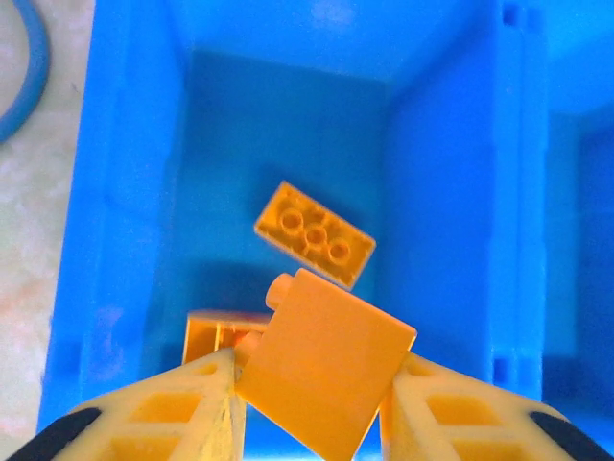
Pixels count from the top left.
| camera-to-point at (138, 276) distance (centimeters) | 16.0 |
| depth to the orange-yellow lego seen at (326, 375) (centimeters) | 8.0 |
| the point at (179, 371) distance from lens (centimeters) | 7.7 |
| nearest pick (the point at (174, 298), the blue tray seen at (125, 192)) | blue tray seen at (125, 192) |
| camera-to-point at (318, 57) distance (centimeters) | 22.7 |
| estimated depth of the point at (217, 209) (centimeters) | 22.5 |
